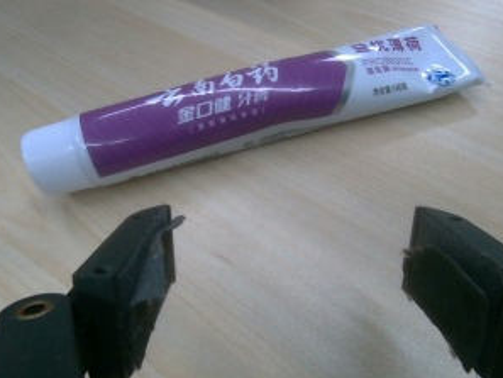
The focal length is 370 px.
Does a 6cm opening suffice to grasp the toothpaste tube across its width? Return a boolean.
true

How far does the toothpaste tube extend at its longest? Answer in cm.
19.0cm

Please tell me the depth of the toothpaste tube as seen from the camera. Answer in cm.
14.4cm

